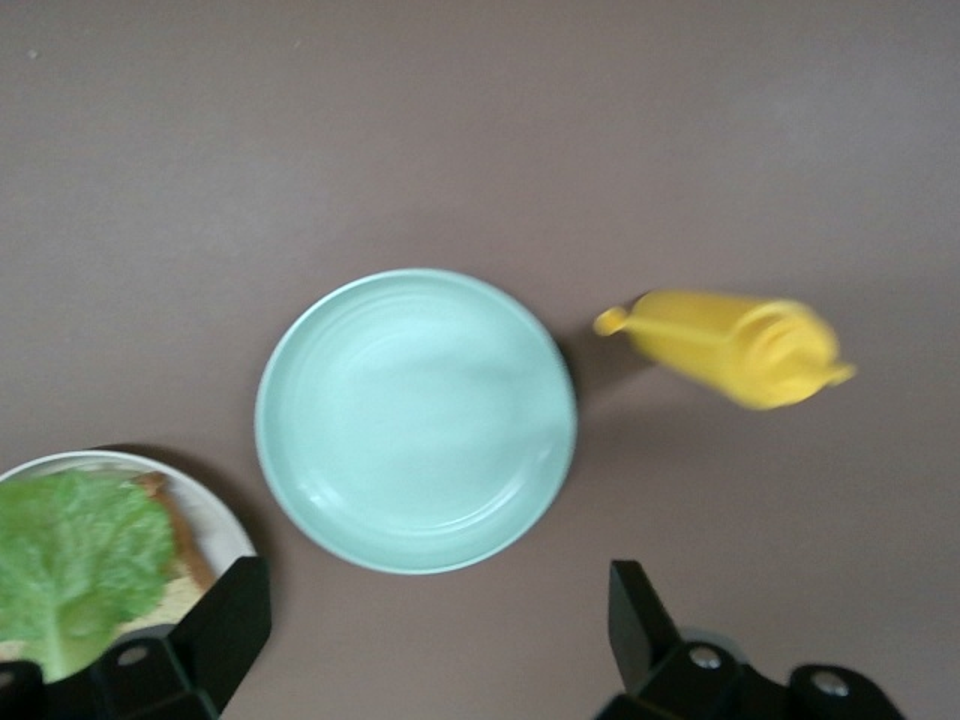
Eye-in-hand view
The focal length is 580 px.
direction to move the green lettuce leaf at <84, 539> to reach the yellow bottle at <761, 351>, left or right: right
Which way the mint-green plate at <417, 408> moves to reach the yellow bottle at <761, 351>, left or right in the image: right.
The green lettuce leaf at <84, 539> is the target; the vertical direction the yellow bottle at <761, 351> needs to travel in the image is down.
Toward the mint-green plate at <417, 408>, the green lettuce leaf at <84, 539> must move in the image in this vertical direction: up.
toward the yellow bottle at <761, 351>, the camera-relative depth direction for the mint-green plate at <417, 408>: closer
